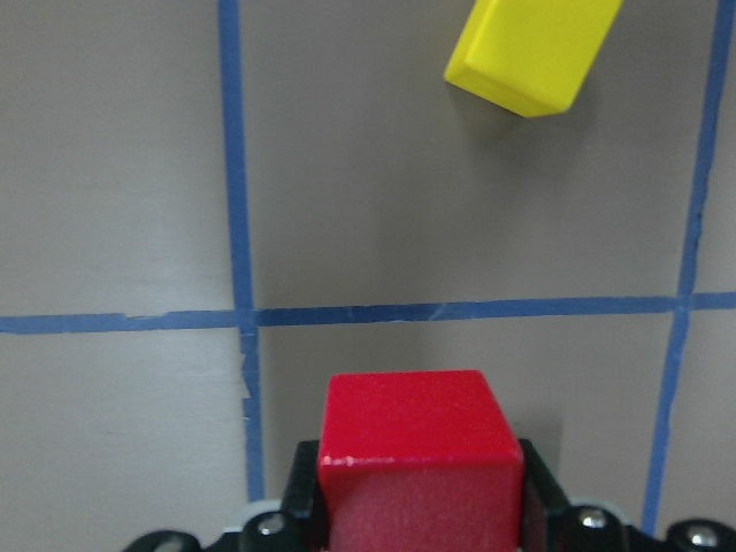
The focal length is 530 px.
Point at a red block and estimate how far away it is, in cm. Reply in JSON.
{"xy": [420, 472], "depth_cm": 12.8}
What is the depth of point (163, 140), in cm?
26.2
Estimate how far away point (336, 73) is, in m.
0.26
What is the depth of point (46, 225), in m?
0.27
